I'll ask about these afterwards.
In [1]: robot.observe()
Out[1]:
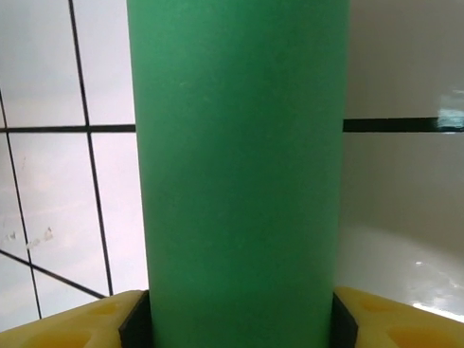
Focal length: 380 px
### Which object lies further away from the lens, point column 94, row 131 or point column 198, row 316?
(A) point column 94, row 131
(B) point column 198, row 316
A

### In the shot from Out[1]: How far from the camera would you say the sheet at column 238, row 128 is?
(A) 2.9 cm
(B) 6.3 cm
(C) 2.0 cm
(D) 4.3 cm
B

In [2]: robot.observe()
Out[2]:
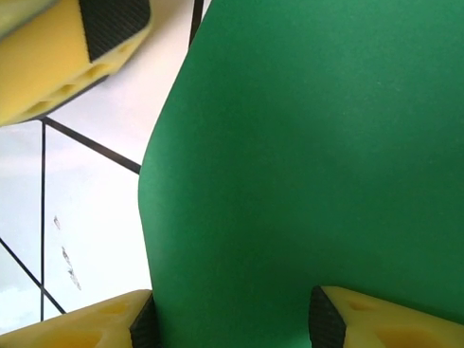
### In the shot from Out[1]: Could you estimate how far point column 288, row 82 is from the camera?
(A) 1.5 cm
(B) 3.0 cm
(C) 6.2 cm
C

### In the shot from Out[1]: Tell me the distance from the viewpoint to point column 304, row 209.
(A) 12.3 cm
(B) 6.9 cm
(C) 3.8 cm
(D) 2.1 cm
B

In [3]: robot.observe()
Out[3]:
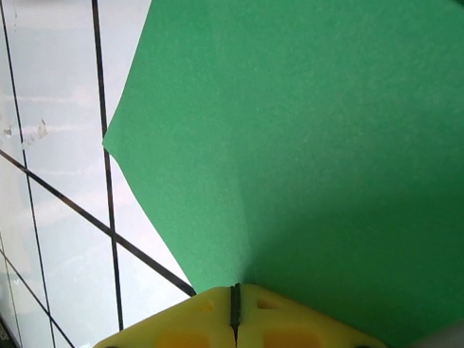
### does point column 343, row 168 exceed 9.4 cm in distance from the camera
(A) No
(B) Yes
A

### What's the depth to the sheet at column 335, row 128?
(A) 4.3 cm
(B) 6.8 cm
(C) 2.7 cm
B

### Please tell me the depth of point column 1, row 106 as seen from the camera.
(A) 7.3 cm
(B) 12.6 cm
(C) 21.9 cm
C

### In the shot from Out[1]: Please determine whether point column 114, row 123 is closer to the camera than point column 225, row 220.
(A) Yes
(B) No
B

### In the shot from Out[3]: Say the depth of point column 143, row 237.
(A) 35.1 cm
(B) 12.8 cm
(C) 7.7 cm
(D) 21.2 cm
B

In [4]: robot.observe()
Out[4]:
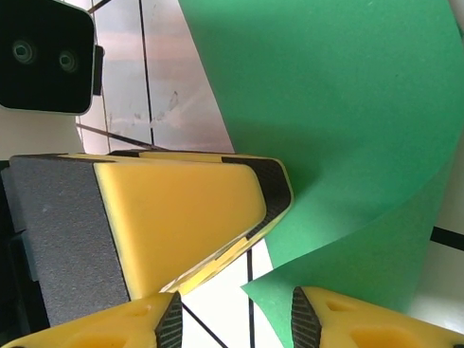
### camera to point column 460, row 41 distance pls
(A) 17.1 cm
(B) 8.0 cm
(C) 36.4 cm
B

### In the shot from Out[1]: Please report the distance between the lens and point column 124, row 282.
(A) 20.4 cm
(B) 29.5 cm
A

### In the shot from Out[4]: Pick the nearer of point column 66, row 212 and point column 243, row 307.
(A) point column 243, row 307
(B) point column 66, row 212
B

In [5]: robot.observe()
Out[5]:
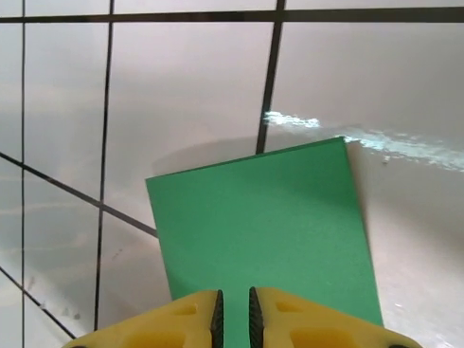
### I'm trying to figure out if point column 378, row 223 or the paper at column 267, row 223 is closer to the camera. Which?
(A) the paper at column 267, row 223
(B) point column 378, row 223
B

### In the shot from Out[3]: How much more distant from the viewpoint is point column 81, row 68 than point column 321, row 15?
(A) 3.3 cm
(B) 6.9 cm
B

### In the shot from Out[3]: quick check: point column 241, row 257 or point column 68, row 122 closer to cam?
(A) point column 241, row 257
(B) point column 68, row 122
A

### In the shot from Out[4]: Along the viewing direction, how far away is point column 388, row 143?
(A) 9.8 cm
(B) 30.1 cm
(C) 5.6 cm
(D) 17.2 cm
A

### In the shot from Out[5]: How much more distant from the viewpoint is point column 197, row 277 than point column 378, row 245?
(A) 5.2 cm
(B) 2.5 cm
A

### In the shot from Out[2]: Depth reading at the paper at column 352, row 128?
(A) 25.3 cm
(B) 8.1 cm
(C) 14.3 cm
B

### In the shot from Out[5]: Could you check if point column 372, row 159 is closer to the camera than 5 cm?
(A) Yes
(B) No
B

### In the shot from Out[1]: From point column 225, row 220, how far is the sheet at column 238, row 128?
1.7 cm

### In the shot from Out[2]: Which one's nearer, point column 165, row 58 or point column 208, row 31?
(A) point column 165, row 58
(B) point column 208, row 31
B

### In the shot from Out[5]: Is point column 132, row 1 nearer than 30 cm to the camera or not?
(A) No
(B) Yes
B

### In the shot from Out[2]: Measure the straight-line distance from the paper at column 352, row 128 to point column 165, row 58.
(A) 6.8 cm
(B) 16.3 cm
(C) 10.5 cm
A

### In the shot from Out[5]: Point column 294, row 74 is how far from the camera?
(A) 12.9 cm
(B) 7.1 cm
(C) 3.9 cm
A

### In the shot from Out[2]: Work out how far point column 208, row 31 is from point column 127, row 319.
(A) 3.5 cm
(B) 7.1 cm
B

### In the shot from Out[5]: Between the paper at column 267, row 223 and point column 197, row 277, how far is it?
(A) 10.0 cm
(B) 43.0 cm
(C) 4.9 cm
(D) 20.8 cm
C

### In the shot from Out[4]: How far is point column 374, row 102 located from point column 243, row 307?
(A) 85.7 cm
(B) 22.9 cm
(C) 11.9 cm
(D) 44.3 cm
C

